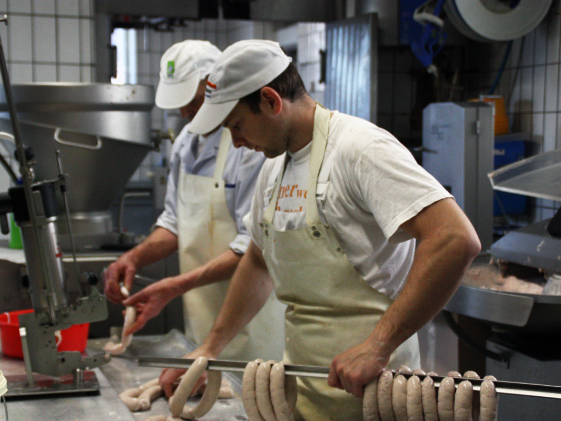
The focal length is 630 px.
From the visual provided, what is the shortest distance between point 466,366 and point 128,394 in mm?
1685

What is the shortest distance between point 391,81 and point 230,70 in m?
3.32

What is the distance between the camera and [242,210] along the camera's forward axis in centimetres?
201

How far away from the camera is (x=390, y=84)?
4.52 metres

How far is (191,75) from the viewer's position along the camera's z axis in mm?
2028

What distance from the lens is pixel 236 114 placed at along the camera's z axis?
141 centimetres

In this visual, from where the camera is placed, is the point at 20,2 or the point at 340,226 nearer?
the point at 340,226

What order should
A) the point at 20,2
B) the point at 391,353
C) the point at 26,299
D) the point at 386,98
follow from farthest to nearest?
the point at 386,98, the point at 20,2, the point at 26,299, the point at 391,353

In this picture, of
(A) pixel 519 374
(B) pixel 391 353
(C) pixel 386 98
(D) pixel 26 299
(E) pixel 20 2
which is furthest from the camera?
(C) pixel 386 98

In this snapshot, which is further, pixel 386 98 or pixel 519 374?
pixel 386 98

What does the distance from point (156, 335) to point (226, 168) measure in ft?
1.98

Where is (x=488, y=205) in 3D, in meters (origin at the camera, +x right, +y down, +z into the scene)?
(1.09, -0.03, 3.30)

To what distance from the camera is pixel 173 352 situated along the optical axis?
192cm

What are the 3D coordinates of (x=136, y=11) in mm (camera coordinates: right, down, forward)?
(-891, -1226, 3917)

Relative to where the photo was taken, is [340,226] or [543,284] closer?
[340,226]

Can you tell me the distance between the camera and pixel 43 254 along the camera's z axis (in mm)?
1482

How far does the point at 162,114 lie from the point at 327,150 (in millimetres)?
7629

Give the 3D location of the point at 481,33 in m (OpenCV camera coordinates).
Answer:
(1.09, -0.96, 3.40)

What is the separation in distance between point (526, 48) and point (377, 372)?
10.0 ft

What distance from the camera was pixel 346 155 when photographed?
1335 mm

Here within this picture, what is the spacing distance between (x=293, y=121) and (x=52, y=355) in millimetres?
806

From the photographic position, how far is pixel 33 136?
7.92 ft

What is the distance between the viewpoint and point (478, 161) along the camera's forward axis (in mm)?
3237
